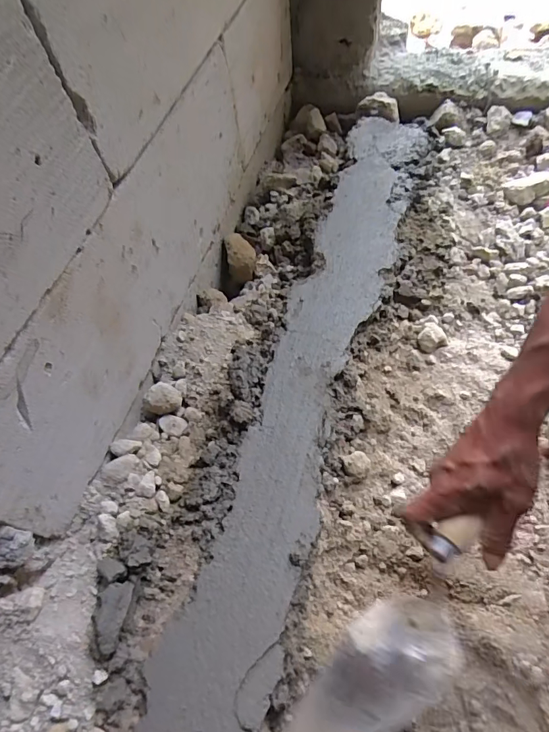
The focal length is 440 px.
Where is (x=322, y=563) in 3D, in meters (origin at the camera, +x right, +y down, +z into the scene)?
(0.050, 0.207, 0.458)

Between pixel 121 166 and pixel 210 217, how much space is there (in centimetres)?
22.5

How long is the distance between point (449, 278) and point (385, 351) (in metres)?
0.16

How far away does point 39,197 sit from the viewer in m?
0.33

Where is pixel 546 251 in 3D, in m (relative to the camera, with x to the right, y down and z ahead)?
(0.415, -0.175, 0.670)

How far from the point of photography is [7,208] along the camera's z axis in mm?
306

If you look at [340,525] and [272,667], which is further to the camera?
[340,525]

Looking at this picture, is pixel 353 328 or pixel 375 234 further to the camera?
pixel 375 234

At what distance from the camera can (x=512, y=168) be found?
745 millimetres

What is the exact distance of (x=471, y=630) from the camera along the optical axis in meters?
0.43

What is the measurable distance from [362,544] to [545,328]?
28.3cm

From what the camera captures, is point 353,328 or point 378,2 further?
point 378,2

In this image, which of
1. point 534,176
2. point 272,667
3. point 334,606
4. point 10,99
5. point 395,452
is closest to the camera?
point 10,99

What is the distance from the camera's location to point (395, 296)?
61.2 centimetres

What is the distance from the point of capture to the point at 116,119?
0.40m

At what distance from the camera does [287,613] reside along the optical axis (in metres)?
0.43

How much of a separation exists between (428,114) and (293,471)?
2.344ft

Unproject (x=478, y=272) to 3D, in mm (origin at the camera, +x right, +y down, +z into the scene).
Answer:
(297, -136, 636)

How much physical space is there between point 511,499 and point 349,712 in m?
0.20

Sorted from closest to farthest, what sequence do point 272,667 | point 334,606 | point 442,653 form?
point 442,653, point 272,667, point 334,606

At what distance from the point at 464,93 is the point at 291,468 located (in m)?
0.76

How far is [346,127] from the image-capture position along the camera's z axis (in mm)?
872

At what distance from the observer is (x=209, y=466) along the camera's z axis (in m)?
0.50
